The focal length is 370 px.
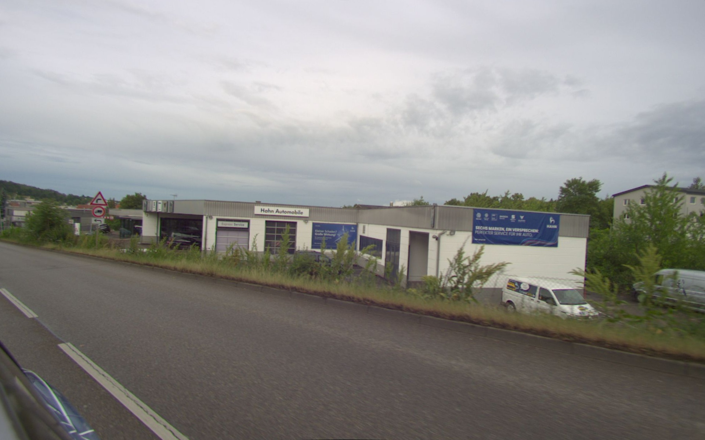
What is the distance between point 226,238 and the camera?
114ft

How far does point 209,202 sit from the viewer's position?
1346 inches

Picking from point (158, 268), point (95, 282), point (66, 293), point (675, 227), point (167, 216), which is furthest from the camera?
point (167, 216)

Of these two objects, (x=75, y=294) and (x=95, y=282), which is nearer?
(x=75, y=294)

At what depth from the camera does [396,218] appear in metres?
27.0

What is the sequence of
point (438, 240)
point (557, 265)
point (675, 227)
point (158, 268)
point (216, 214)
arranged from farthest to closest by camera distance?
point (216, 214) → point (675, 227) → point (557, 265) → point (438, 240) → point (158, 268)

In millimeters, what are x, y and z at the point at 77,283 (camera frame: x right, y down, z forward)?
(-6962, 1642, 9453)

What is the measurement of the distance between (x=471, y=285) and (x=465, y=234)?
293 centimetres

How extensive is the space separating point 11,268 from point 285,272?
1120 cm

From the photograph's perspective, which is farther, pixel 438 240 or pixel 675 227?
pixel 675 227

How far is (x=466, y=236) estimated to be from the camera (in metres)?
21.2

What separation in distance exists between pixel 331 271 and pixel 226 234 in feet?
90.3

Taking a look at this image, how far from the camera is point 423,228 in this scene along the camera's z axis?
2232 centimetres

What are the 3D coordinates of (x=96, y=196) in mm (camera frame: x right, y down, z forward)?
(-13003, -1110, 18994)

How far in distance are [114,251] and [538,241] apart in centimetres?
2295

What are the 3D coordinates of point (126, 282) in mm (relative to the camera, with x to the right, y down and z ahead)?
(-5795, 1636, 9629)

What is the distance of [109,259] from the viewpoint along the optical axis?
15.2 metres

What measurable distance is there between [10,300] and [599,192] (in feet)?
305

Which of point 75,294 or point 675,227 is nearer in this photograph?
point 75,294

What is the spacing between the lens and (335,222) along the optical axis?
121 ft

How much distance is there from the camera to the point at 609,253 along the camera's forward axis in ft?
102

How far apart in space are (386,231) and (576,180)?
69.0 meters

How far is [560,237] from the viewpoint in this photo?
22.6 m
